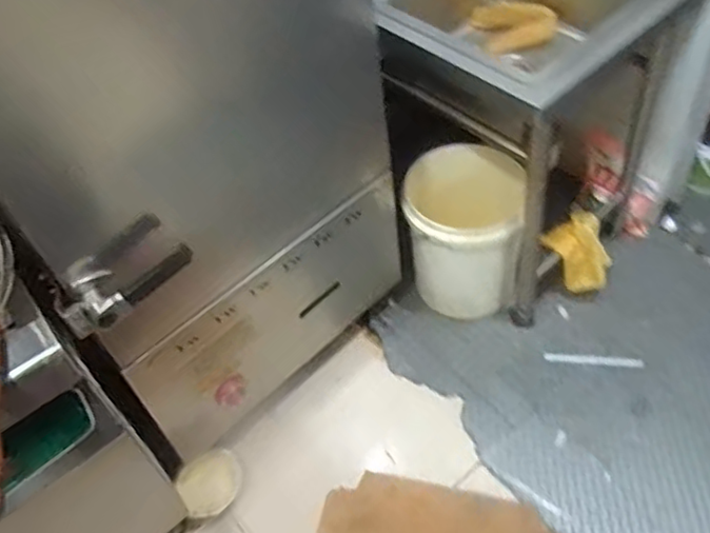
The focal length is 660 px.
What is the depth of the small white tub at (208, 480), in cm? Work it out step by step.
Edges: (178, 494), (240, 464)
Actual size ≈ 15.1 cm
Size in pixels = √((240 - 178)² + (494 - 464)²) = 69 px
Depth = focal length · actual size / size in pixels = 660 · 15.1 / 69 = 144.4 cm
